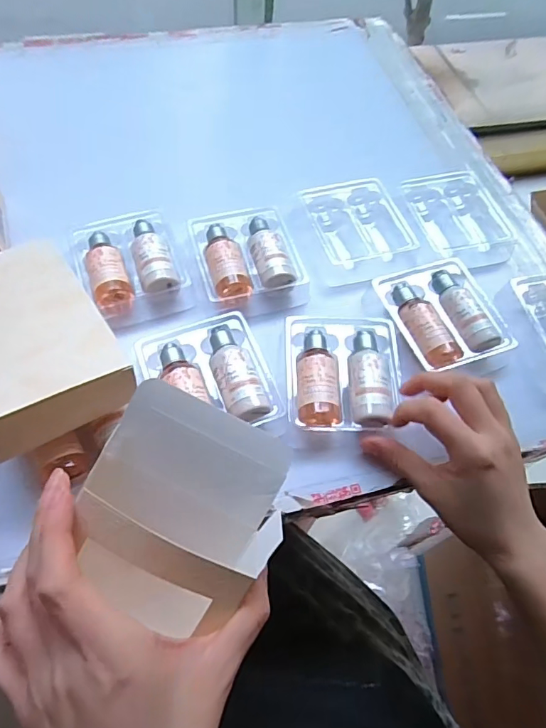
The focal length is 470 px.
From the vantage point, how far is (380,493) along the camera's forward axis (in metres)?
0.333

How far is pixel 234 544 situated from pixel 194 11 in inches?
71.73

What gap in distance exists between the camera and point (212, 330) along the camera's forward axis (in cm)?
36.3

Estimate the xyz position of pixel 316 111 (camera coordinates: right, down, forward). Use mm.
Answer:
(56, -321, 599)

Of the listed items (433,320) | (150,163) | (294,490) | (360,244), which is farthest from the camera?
(150,163)

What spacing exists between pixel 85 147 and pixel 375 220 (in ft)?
1.195

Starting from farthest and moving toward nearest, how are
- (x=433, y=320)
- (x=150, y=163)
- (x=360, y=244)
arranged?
(x=150, y=163) → (x=360, y=244) → (x=433, y=320)

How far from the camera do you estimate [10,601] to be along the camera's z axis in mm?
204

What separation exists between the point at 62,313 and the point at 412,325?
255mm

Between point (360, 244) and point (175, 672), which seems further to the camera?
point (360, 244)

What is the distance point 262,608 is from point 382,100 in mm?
587

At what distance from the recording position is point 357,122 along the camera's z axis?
582 mm

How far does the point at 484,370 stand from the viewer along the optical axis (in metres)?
0.382

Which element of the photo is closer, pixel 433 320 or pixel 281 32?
pixel 433 320

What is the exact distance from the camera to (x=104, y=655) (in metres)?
0.185

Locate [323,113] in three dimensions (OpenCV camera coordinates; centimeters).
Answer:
(6.4, -31.8, 59.7)

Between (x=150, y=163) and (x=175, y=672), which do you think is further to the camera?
(x=150, y=163)

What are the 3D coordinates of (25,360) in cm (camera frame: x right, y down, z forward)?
(-15.0, -0.2, 28.5)

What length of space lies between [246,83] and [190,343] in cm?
43.6

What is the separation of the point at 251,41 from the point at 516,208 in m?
0.419

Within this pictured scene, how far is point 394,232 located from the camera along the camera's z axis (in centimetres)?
43.2

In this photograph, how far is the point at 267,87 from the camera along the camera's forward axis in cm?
61.2

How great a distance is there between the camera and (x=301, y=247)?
435 millimetres
